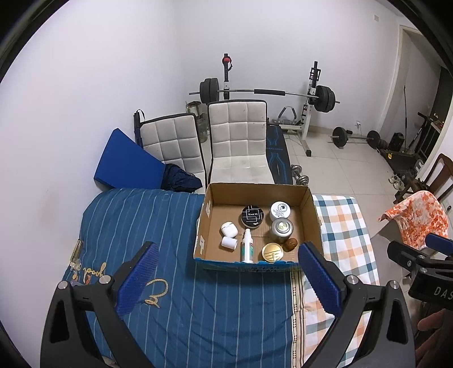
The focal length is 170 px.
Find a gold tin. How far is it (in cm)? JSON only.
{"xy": [272, 252], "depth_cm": 47.1}
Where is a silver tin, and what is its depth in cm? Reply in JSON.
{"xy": [281, 230], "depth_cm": 48.7}
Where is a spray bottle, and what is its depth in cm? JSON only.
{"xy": [247, 245], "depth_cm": 49.1}
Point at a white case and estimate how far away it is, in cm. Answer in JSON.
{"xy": [228, 228], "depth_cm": 53.4}
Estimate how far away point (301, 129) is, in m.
2.038
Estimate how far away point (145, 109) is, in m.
1.013
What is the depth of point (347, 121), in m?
1.982
